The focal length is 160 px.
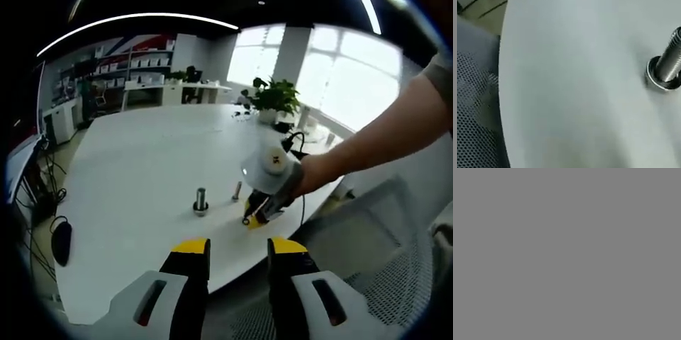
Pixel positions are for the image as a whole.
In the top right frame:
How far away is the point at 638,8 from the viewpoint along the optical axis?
0.618 ft

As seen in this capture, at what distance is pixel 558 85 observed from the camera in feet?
0.515

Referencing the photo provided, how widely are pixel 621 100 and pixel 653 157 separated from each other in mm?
59

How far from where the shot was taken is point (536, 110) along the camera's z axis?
15.0 cm

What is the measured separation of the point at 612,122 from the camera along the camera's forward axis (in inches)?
5.04

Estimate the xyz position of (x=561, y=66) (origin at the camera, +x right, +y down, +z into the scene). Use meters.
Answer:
(-0.008, -0.019, 0.166)

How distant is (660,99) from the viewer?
0.127 m

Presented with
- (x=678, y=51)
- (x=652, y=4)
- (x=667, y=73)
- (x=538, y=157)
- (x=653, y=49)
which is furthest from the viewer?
(x=652, y=4)

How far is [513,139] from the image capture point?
14.4cm

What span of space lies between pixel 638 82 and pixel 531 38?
5.66 inches

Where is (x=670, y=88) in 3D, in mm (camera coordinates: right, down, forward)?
(86, 0, 114)

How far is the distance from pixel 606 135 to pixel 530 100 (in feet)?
0.275

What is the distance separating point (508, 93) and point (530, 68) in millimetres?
37

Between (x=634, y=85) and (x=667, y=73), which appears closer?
(x=667, y=73)

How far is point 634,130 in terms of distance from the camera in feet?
0.395

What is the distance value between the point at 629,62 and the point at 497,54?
0.181 m

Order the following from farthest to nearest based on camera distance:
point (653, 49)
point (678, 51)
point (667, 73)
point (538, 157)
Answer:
point (653, 49)
point (538, 157)
point (667, 73)
point (678, 51)

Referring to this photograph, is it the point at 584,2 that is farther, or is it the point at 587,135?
the point at 584,2

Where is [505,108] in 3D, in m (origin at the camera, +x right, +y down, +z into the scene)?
(-0.071, 0.023, 0.161)

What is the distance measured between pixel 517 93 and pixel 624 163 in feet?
0.422

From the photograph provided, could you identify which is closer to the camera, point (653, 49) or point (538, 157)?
point (538, 157)

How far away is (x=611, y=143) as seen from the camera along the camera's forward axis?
4.74 inches

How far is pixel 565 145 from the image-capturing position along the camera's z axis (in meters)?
0.129
